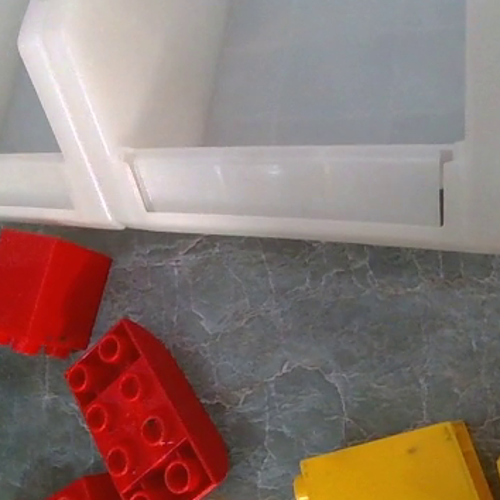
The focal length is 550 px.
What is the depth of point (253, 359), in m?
0.185
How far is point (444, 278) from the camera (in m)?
0.164
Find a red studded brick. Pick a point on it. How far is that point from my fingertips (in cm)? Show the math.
Where the fingertips would meet: pixel (229, 446), depth ≈ 9.3 cm
Red studded brick: pixel (144, 420), depth ≈ 17.2 cm
Ahead = object depth - fingertip depth = 17.2 - 9.3 = 7.9 cm
Right of the fingertips ≈ -2.6 cm
Down from the fingertips ≈ 2.2 cm
Straight-line distance = √(ahead² + right² + down²) = √(7.9² + (-2.6)² + 2.2²) = 8.6 cm
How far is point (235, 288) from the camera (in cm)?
19.5
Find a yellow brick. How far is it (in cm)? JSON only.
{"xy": [399, 497], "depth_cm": 12.6}
